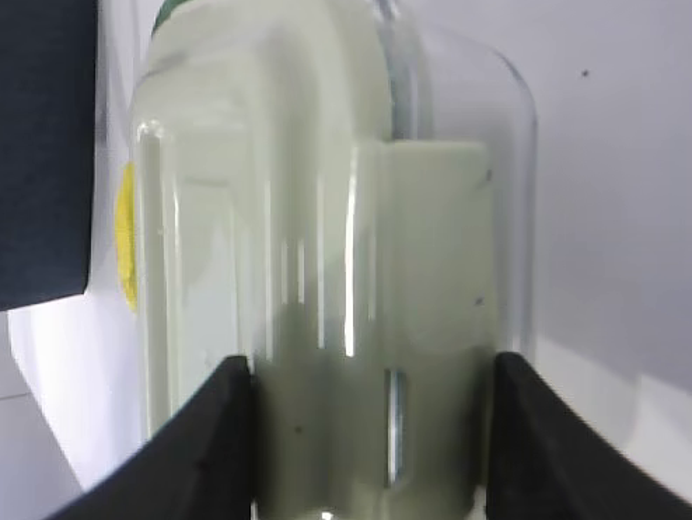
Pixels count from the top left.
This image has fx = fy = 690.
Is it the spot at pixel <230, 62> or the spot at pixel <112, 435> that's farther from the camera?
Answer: the spot at pixel <112, 435>
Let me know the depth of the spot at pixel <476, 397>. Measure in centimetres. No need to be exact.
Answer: 10 centimeters
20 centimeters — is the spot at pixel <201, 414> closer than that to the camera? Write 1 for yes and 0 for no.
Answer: 1
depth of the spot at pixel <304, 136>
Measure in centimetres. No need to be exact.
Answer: 10 centimeters
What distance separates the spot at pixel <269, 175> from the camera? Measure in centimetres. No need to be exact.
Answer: 10 centimeters
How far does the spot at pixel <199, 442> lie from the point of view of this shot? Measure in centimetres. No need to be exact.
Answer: 9 centimeters
